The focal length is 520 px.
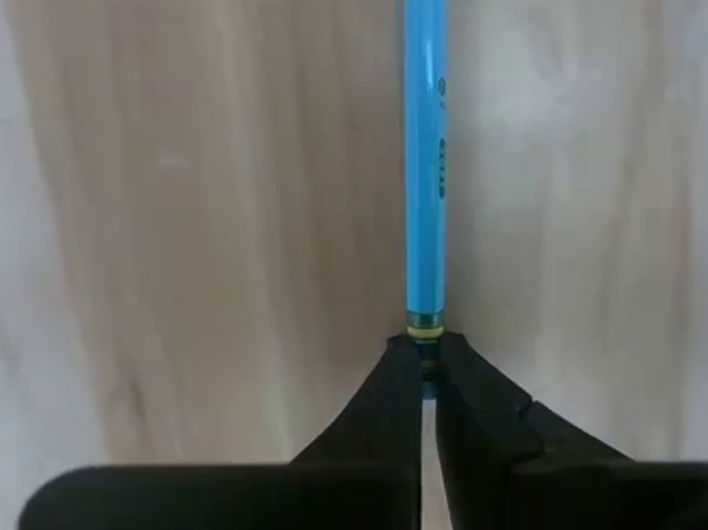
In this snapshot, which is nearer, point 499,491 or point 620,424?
point 499,491

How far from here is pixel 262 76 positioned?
9.2 cm

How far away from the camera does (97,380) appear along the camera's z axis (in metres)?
0.109

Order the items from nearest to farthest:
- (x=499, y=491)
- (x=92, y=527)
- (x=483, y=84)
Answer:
(x=92, y=527) < (x=499, y=491) < (x=483, y=84)

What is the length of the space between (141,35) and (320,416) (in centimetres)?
8.0

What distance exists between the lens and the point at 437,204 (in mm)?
91

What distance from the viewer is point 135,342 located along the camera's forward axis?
0.348 ft

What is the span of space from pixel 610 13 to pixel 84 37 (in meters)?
0.091

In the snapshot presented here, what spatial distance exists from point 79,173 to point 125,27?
1.10 inches

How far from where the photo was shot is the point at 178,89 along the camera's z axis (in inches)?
3.68

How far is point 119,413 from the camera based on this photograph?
11.0 centimetres

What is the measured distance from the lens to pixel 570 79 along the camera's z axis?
87 millimetres

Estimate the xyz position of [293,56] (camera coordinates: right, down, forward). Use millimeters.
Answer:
(-10, -37, 90)

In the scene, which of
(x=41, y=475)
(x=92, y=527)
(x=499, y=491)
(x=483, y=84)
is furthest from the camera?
(x=41, y=475)

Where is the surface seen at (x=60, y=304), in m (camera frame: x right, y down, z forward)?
(-0.059, 0.008, 0.106)

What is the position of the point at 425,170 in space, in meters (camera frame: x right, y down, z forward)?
(0.013, -0.017, 0.089)

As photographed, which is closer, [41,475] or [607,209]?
[607,209]

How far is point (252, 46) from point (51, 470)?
0.100 meters

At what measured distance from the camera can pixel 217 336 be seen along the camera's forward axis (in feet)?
0.341

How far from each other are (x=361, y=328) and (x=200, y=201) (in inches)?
1.54

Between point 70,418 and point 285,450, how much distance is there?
4.7 cm

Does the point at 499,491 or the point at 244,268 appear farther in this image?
the point at 244,268

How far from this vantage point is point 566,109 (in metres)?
0.088
